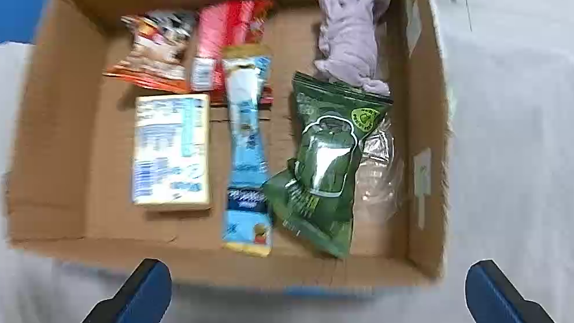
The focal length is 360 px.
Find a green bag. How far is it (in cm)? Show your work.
Location: (325, 167)
Endpoints: (300, 240), (346, 84)
Size in the image = √((346 - 300)² + (240 - 84)²) = 163 px
Physical size ≈ 12.4 cm
Depth = focal length · physical size / size in the image = 360 · 12.4 / 163 = 27.4 cm
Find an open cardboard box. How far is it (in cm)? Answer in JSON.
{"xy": [47, 90], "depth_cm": 25.8}
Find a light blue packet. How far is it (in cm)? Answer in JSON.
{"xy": [248, 137], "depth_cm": 27.5}
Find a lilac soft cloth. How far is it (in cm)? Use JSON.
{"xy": [351, 36], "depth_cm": 26.7}
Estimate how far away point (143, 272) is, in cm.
9.6
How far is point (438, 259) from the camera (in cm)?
18.2
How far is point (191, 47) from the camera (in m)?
0.329
